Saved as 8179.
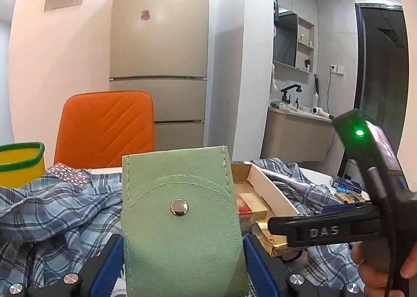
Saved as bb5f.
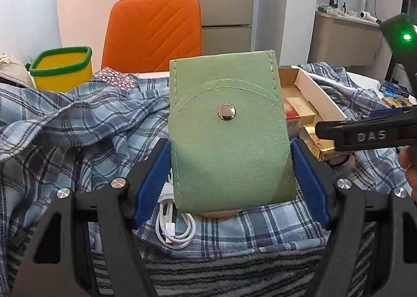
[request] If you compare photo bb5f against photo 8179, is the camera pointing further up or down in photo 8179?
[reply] up
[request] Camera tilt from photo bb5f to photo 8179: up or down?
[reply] up
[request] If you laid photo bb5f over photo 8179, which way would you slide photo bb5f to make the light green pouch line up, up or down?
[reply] down
